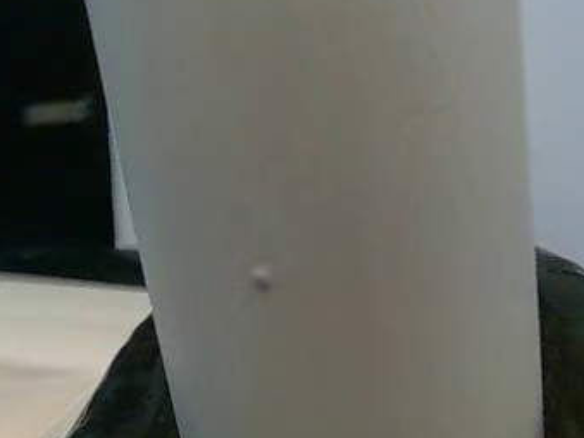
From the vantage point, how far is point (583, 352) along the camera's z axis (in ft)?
0.201

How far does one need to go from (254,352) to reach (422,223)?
0.017 m

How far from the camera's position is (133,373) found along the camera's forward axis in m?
0.067

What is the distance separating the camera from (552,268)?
0.073 meters

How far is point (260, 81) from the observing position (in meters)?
0.054

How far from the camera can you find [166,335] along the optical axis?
0.064m

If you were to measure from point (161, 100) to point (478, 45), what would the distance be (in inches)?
1.02

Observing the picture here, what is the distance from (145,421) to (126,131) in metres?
0.025

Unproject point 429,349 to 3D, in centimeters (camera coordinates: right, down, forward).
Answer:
(1.1, 1.0, 5.7)

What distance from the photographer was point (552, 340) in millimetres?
64

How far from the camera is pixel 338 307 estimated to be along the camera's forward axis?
0.055 metres

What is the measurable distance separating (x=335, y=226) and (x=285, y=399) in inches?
0.59

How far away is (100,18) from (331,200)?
0.026 metres

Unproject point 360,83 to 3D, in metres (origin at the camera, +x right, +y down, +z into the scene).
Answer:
(0.005, -0.010, 0.053)

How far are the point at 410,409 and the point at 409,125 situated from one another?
0.023 meters

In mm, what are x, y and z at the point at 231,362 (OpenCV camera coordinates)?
(-5, 12, 58)

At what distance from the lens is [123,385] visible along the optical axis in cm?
6.6

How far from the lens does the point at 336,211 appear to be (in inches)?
2.13
